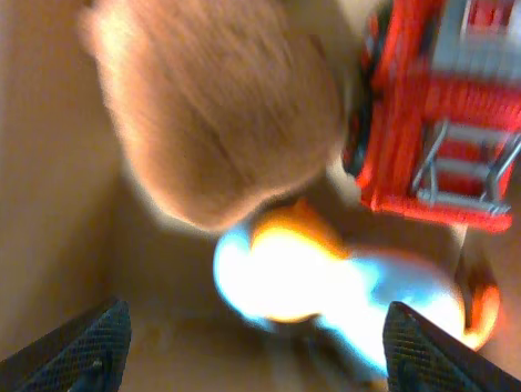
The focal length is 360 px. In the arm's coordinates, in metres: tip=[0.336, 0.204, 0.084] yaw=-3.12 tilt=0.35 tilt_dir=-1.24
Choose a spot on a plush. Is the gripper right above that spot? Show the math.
Plush: pixel (224, 103)
Going straight down, the gripper lands at: (264, 278)
Gap right in the picture ≈ -0.009 m
Gap up in the picture ≈ 0.059 m
Picture right, in the arm's axes = (cos(yaw), sin(yaw)) = (cos(-3.12), sin(-3.12)) = (-1.000, -0.022)
Picture up, in the arm's axes = (-sin(yaw), cos(yaw)) = (0.022, -1.000)
Move = gap right * picture right + gap up * picture up = -0.009 * (-1.000, -0.022) + 0.059 * (0.022, -1.000) = (0.010, -0.059) m
Goal = tip + move = (0.336, 0.204) + (0.010, -0.059) = (0.346, 0.145) m
Length of the move = sqrt(0.010^2 + (-0.059)^2) = 0.060 m
Lined up (within 0.02 m)? 0.060 >= 0.02, so no
